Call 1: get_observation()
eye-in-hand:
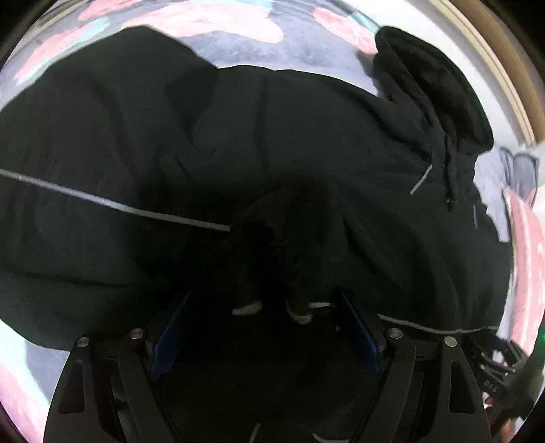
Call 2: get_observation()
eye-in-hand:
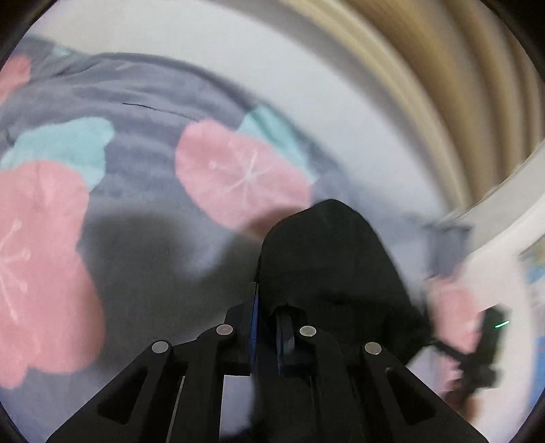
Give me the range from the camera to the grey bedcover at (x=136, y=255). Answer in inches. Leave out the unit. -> 5.5
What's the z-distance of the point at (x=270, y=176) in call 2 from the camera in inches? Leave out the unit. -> 10.4
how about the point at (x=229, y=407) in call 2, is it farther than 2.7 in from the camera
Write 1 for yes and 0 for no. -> 1
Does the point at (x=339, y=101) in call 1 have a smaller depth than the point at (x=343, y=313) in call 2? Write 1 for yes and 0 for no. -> 1
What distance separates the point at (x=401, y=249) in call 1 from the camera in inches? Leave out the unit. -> 4.7
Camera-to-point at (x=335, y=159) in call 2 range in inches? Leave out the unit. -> 15.8
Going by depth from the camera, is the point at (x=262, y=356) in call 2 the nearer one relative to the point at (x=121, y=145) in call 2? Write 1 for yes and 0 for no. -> 1
